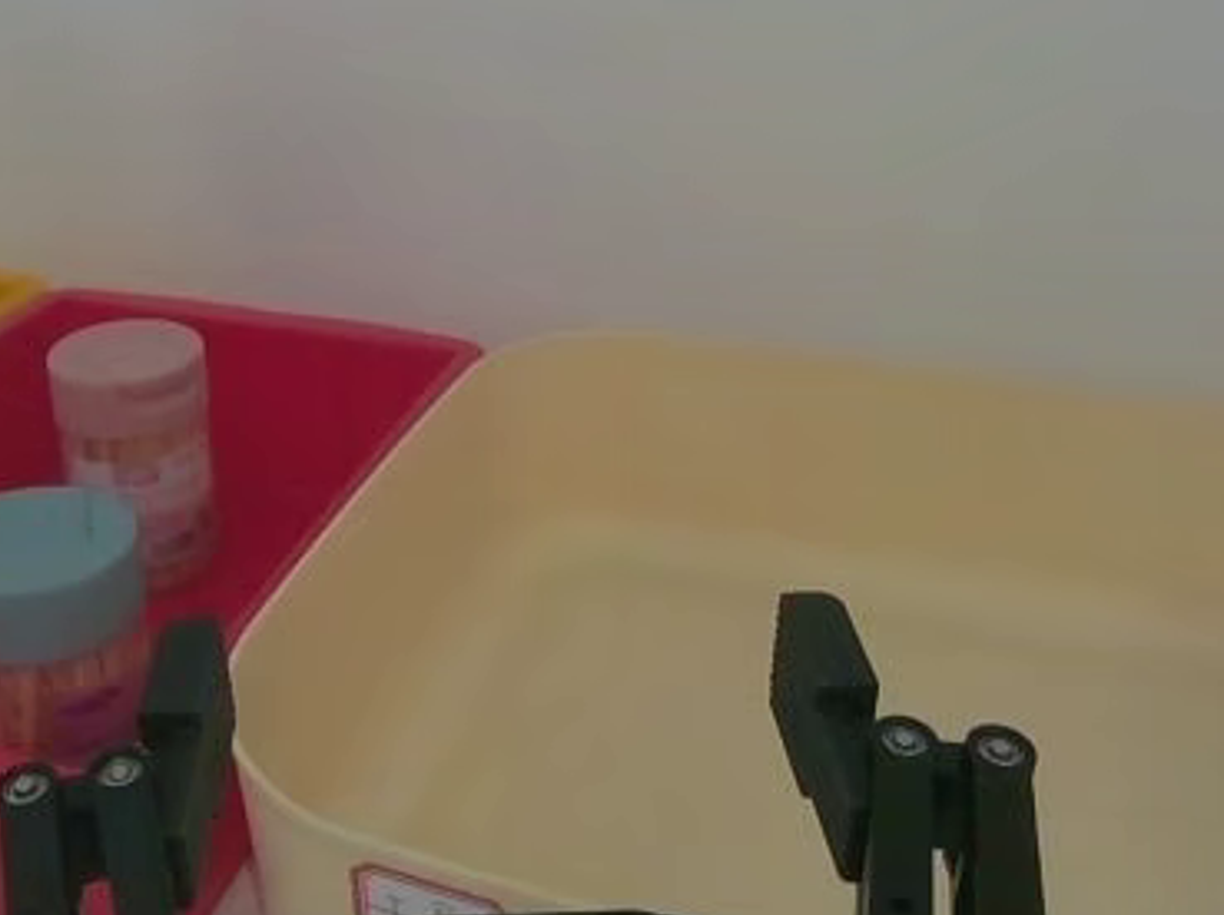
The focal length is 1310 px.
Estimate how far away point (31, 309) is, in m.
0.479
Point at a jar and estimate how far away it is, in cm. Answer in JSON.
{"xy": [131, 382], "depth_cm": 39.4}
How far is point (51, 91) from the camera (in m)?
0.547
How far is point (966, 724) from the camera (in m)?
0.374
